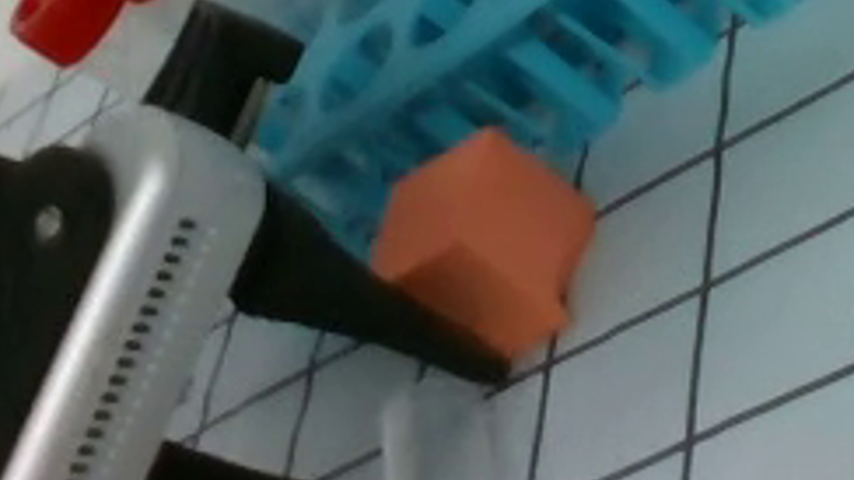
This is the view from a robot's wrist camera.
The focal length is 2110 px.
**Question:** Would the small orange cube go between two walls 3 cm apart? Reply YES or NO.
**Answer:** NO

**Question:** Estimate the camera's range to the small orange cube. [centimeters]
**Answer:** 46.6

